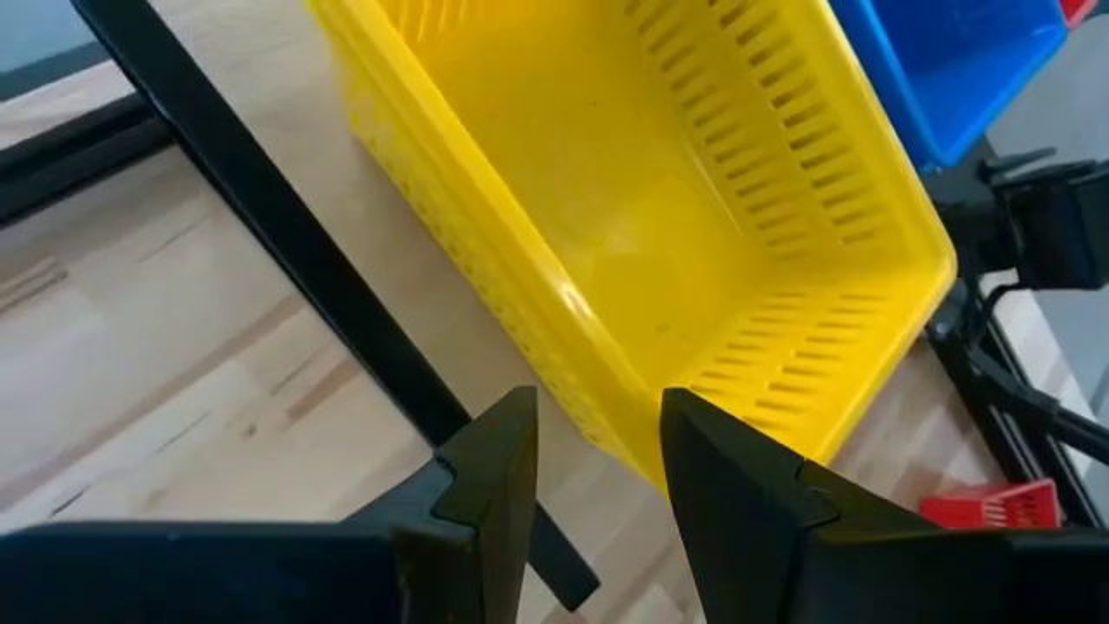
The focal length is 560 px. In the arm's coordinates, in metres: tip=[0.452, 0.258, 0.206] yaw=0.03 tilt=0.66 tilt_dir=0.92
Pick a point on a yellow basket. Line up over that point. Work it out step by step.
Yellow basket: pixel (636, 149)
Where the gripper would land: (402, 407)
Error right in the picture ≈ 0.048 m
Error up in the picture ≈ 0.091 m
Picture right, in the arm's axes = (cos(yaw), sin(yaw)) = (cos(0.03), sin(0.03)) = (1.000, 0.030)
Picture up, in the arm's axes = (-sin(yaw), cos(yaw)) = (-0.030, 1.000)
Move = error right × picture right + error up × picture up = 0.048 × (1.000, 0.030) + 0.091 × (-0.030, 1.000) = (0.045, 0.092) m
New position = tip + move = (0.452, 0.258) + (0.045, 0.092) = (0.497, 0.350) m
Length of the move = √(0.045² + 0.092²) = 0.102 m
Lined up before the move (within 0.02 m)? 0.102 ≥ 0.02, so no
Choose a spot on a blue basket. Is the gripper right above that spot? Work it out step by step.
Blue basket: pixel (953, 52)
Where the gripper would land: (402, 407)
Error right in the picture ≈ 0.202 m
Error up in the picture ≈ 0.157 m
Picture right, in the arm's axes = (cos(yaw), sin(yaw)) = (cos(0.03), sin(0.03)) = (1.000, 0.030)
Picture up, in the arm's axes = (-sin(yaw), cos(yaw)) = (-0.030, 1.000)
Move = error right × picture right + error up × picture up = 0.202 × (1.000, 0.030) + 0.157 × (-0.030, 1.000) = (0.197, 0.163) m
New position = tip + move = (0.452, 0.258) + (0.197, 0.163) = (0.649, 0.421) m
Length of the move = √(0.197² + 0.163²) = 0.256 m
Lined up (within 0.02 m)? 0.256 ≥ 0.02, so no
